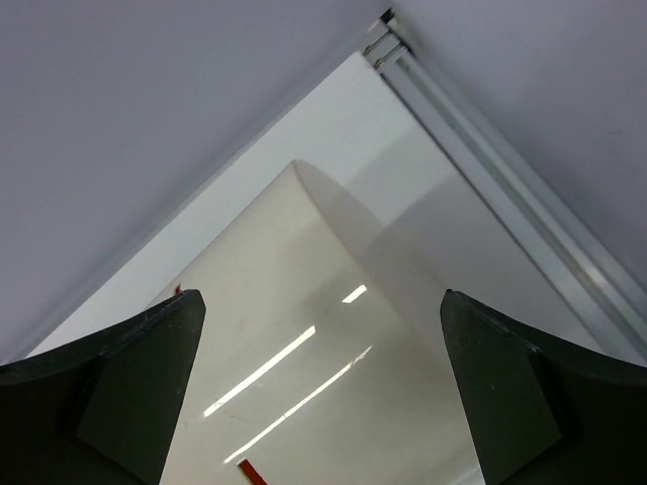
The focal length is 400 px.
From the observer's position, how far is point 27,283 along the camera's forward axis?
661 millimetres

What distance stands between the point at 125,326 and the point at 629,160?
10.91 inches

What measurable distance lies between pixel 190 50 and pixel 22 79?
172mm

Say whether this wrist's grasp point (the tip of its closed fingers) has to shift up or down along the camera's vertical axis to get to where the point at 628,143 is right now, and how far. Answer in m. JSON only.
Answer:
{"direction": "up", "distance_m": 0.076}

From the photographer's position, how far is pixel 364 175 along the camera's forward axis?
475mm

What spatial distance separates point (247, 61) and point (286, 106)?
0.094 metres

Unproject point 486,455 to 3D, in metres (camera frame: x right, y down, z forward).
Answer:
(0.045, 0.058, 0.107)

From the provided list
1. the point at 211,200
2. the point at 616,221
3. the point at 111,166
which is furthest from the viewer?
the point at 211,200

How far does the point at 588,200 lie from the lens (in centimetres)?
32.9

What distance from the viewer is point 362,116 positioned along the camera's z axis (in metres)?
0.494

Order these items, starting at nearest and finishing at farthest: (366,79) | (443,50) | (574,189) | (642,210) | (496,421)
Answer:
(496,421) < (642,210) < (574,189) < (443,50) < (366,79)

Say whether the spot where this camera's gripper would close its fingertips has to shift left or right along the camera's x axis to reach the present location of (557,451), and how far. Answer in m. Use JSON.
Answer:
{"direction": "right", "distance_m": 0.044}

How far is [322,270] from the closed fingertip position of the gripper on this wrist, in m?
0.035

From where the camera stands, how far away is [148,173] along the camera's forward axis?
58.1 centimetres

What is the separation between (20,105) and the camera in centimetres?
42.1

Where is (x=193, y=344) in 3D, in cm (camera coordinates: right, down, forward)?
(-4.4, 3.6, 13.9)

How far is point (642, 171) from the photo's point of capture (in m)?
0.230

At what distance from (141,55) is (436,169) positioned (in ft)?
1.136

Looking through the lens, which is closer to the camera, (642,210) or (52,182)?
(642,210)

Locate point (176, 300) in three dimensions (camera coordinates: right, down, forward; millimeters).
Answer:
(-47, 19, 129)

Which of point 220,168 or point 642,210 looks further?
point 220,168

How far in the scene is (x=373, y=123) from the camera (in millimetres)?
483

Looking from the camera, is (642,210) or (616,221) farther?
(616,221)

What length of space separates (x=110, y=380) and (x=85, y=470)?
1.7 centimetres

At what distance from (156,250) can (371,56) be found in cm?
43.6

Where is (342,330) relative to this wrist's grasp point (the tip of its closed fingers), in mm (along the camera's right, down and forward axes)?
(10, 19, 27)

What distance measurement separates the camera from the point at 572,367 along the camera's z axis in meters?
0.073
